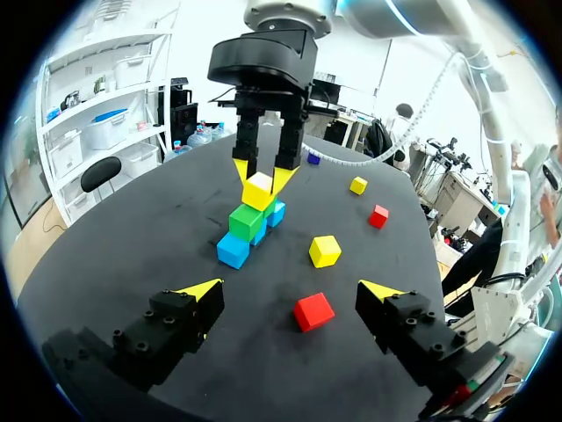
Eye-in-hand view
> An arrow drawn on the photo from the yellow cube at pixel (325, 251) to the blue cube at pixel (233, 251) points which way horizontally, right or left?
(a) left (b) right
a
> To widen the gap between the yellow cube at pixel (325, 251) and the blue cube at pixel (233, 251), which way in the picture should the yellow cube at pixel (325, 251) be slid, right or left?
(a) left (b) right
b
